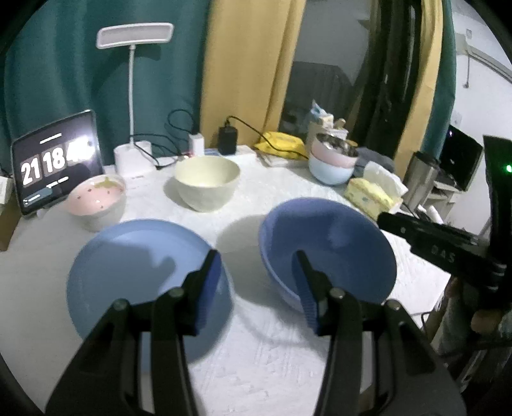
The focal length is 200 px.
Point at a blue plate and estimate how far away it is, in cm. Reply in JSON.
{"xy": [134, 260], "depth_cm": 21.9}
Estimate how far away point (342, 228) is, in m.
0.26
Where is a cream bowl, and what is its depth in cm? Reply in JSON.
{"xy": [207, 181], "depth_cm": 38.9}
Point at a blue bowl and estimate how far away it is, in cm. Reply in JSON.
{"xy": [344, 246], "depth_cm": 25.8}
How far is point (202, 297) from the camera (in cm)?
8.1
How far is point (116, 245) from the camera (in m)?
0.21
